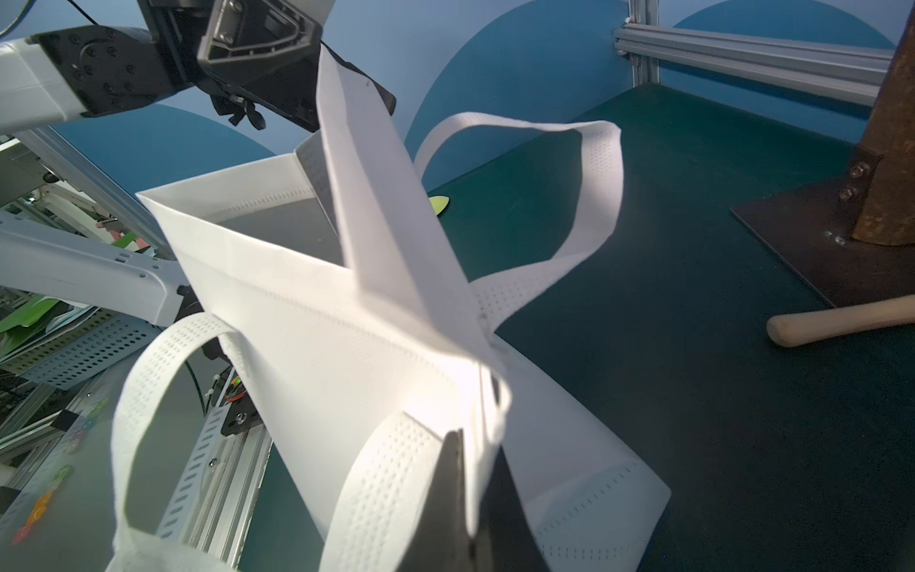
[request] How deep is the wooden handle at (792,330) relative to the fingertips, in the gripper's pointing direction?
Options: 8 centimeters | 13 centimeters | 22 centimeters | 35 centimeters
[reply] 13 centimeters
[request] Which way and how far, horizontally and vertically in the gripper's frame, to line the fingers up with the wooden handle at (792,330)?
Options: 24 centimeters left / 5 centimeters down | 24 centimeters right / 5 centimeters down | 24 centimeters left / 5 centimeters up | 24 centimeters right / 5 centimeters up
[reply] 24 centimeters right / 5 centimeters down
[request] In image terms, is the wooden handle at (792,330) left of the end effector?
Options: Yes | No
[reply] No
